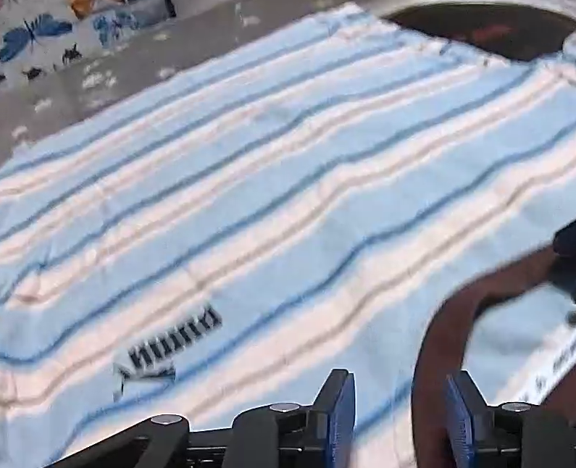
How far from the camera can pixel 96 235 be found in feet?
0.94

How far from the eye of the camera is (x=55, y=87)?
1.747 feet

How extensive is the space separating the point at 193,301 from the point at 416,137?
0.515 feet

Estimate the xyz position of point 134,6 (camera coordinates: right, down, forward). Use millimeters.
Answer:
(-557, -771, 1705)

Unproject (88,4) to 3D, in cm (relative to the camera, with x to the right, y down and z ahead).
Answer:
(-67.1, -72.4, 155.7)

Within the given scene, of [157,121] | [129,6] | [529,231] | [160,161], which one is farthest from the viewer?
[129,6]

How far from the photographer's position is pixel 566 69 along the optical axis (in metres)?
0.33

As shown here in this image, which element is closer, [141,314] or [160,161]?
[141,314]

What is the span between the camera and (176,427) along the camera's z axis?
0.10 m

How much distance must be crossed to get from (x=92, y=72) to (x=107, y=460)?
1.741ft

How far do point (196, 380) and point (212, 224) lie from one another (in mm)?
95

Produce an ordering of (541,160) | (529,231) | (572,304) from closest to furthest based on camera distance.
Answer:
(572,304)
(529,231)
(541,160)

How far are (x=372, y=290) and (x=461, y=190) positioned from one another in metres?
0.08

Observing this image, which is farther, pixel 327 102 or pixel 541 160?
pixel 327 102

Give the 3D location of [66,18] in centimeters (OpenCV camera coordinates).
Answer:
(-72.6, -66.6, 151.6)

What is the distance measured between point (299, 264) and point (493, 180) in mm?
108

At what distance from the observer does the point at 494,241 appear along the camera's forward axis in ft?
0.74

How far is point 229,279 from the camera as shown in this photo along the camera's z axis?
0.789 feet

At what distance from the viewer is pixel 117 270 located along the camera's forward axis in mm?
262

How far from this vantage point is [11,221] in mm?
319

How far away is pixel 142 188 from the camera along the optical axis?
1.033 feet

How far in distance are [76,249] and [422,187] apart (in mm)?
187

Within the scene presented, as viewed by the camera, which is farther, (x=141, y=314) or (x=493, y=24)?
(x=493, y=24)
